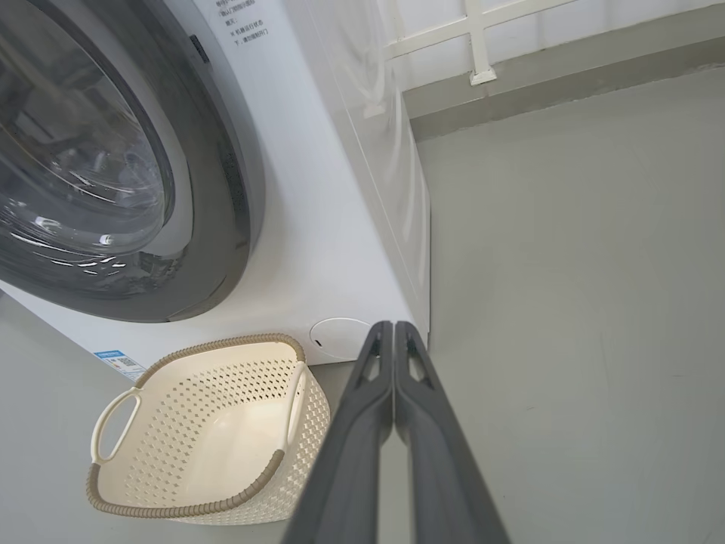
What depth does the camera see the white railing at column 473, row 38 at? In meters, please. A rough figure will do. 0.89
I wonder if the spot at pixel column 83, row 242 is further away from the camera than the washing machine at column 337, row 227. yes
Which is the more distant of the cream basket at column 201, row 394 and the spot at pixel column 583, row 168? spot at pixel column 583, row 168
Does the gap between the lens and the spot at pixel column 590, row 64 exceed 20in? yes
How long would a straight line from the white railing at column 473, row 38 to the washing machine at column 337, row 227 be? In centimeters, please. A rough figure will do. 80
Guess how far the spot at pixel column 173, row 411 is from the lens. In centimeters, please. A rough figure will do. 56
